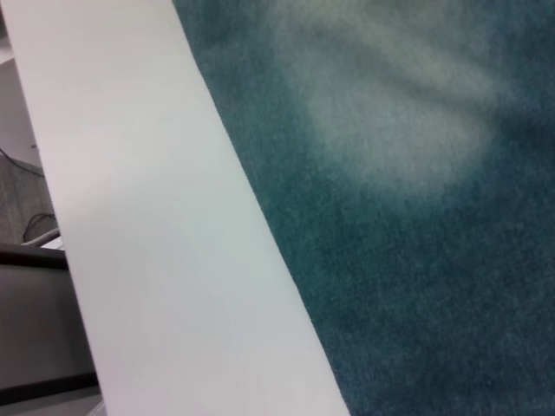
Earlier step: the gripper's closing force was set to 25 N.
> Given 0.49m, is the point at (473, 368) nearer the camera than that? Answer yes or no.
yes
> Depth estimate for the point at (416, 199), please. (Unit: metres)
Looks like 0.216m.
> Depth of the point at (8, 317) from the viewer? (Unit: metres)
It's about 0.545m away.
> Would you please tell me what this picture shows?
It shows a close view of blue-green, denim-like fabric with a faded patch, lying on a white surface.
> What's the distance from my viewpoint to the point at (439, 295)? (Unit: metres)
0.207m or so.
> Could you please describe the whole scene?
A piece of blue-green, denim-like fabric with a pale faded patch lies on a white surface that looks like a tabletop. The edge of the white surface runs along the left, and beyond it there are dark grey and black objects and a thin dark cable near the floor. The image is slightly blurry.
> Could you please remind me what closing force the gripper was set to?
The gripper's closing force was set to 25 N.
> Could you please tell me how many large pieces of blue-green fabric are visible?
Just one.
